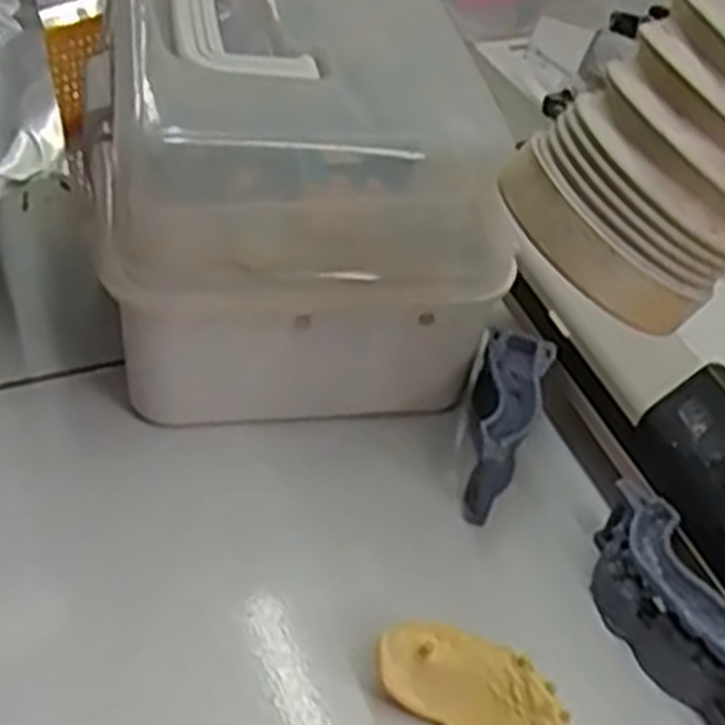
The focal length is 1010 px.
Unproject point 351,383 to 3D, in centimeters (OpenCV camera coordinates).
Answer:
(-0.5, 0.8, 40.0)

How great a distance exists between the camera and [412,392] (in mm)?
412

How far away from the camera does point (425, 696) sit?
0.323 m

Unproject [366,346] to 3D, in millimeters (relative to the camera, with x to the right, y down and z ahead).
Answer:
(1, -6, 387)

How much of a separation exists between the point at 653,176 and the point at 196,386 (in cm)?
20.6

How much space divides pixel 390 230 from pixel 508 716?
0.546ft

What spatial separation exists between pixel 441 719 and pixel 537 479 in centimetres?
11.7

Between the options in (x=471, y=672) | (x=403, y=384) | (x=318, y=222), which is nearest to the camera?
(x=471, y=672)

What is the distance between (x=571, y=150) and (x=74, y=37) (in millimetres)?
348

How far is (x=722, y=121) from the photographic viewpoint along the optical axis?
235mm

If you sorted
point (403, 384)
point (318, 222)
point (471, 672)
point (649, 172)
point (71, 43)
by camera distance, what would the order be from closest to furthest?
point (649, 172) < point (471, 672) < point (318, 222) < point (403, 384) < point (71, 43)

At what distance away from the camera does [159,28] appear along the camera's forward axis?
0.381 metres

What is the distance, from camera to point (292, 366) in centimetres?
39.0

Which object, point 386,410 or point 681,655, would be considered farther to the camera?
point 386,410

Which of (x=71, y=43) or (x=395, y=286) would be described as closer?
(x=395, y=286)

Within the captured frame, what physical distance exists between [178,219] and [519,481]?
17.0 cm

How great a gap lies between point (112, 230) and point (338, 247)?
8.2 cm

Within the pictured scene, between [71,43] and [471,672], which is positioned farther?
[71,43]

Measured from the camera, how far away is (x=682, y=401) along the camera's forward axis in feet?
1.195

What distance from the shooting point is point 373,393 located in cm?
40.6

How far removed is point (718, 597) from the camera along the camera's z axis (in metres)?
0.339

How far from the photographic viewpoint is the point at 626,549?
358 mm

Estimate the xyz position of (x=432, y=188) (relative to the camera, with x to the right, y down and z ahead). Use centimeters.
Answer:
(2.5, -6.3, 36.5)
